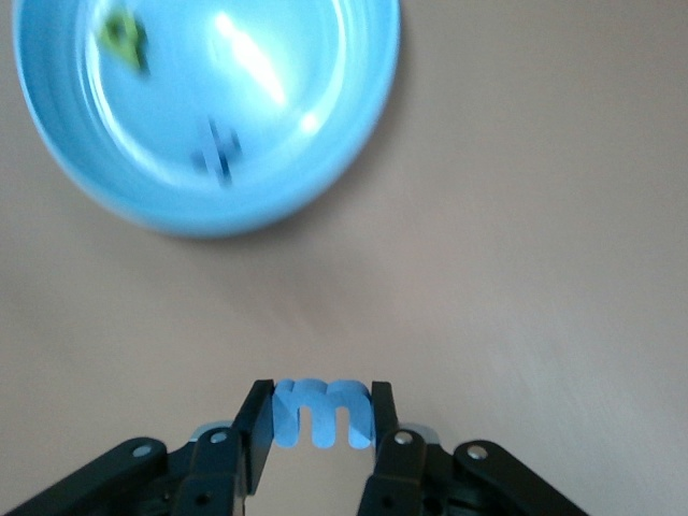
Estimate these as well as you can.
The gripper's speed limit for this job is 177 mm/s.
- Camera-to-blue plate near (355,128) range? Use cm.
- 20.2 centimeters
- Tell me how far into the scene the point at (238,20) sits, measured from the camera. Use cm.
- 22.4 centimeters
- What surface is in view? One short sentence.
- It is a plain, smooth, greyish-beige surface.
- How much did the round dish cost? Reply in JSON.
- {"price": null, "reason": "can't tell from the photo"}
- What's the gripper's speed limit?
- 177 mm/s
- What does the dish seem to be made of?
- Shiny plastic, it seems
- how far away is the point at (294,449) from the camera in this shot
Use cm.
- 23.8 centimeters
